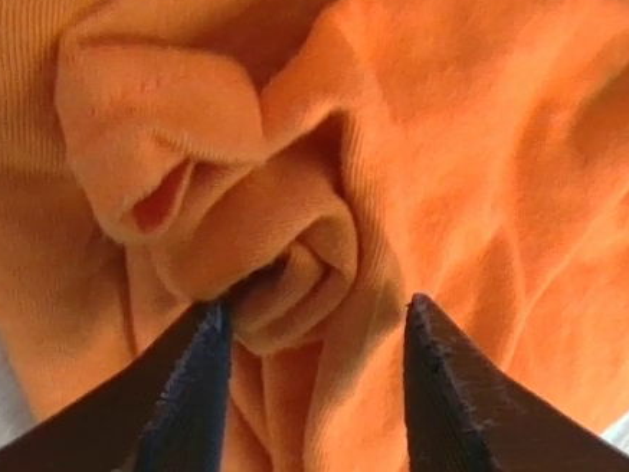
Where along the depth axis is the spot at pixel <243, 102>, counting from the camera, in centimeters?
12.7 centimeters.
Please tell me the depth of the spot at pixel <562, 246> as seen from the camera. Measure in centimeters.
18.6 centimeters.
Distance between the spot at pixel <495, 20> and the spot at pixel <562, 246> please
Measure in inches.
2.0 inches.
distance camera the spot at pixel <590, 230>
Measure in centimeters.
19.0 centimeters.
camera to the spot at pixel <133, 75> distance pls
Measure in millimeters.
119 millimeters.
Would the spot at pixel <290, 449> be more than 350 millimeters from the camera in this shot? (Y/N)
N.
